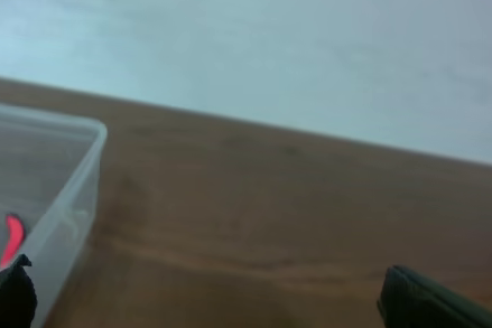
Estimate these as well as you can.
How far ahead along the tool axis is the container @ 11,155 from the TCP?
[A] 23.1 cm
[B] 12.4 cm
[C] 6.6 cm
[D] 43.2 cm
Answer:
[A]
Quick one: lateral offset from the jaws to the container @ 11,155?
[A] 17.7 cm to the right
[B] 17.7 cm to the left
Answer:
[B]
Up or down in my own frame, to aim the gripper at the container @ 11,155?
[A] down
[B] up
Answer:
[A]
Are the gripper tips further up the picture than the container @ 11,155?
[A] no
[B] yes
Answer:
[A]
